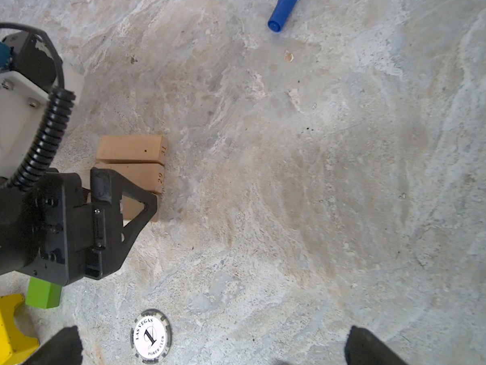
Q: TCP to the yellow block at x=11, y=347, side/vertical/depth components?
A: 7.2 inches to the left, then 5.9 inches down, then 4.1 inches forward.
